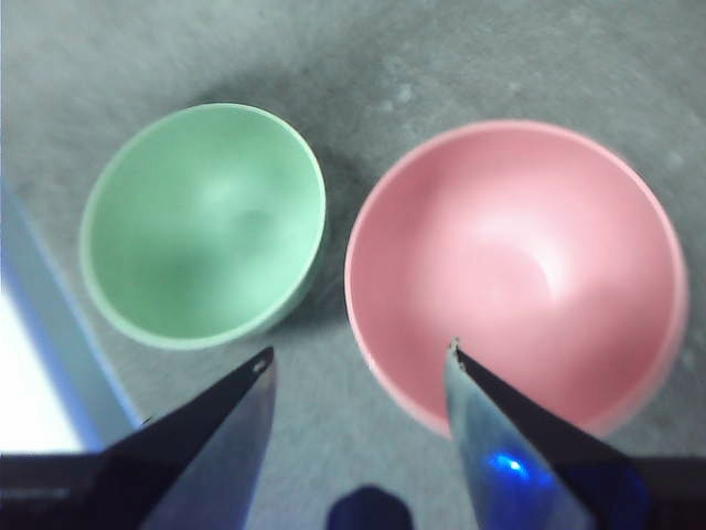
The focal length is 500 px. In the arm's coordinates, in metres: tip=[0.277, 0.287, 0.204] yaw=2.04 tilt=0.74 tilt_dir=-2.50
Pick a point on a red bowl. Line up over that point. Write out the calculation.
Red bowl: pixel (511, 237)
Spot straight below the gripper: (391, 395)
Error right in the picture: about 0.069 m
Error up in the picture: about 0.098 m
Picture right, in the arm's axes = (cos(yaw), sin(yaw)) = (cos(2.04), sin(2.04)) = (-0.452, 0.892)
Picture up, in the arm's axes = (-sin(yaw), cos(yaw)) = (-0.892, -0.452)
Move = error right * picture right + error up * picture up = 0.069 * (-0.452, 0.892) + 0.098 * (-0.892, -0.452) = (-0.119, 0.017) m
Target = tip + move = (0.277, 0.287) + (-0.119, 0.017) = (0.158, 0.304) m
Distance to move = sqrt((-0.119)^2 + 0.017^2) = 0.120 m
Lined up already (within 0.02 m)? 0.120 >= 0.02, so no
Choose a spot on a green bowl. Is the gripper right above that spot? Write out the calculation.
Green bowl: pixel (204, 215)
Spot straight below the gripper: (391, 395)
Error right in the picture: about -0.138 m
Error up in the picture: about 0.130 m
Picture right, in the arm's axes = (cos(yaw), sin(yaw)) = (cos(2.04), sin(2.04)) = (-0.452, 0.892)
Picture up, in the arm's axes = (-sin(yaw), cos(yaw)) = (-0.892, -0.452)
Move = error right * picture right + error up * picture up = -0.138 * (-0.452, 0.892) + 0.130 * (-0.892, -0.452) = (-0.054, -0.182) m
Target = tip + move = (0.277, 0.287) + (-0.054, -0.182) = (0.223, 0.105) m
Distance to move = sqrt((-0.054)^2 + (-0.182)^2) = 0.190 m
Lined up (within 0.02 m)? 0.190 >= 0.02, so no
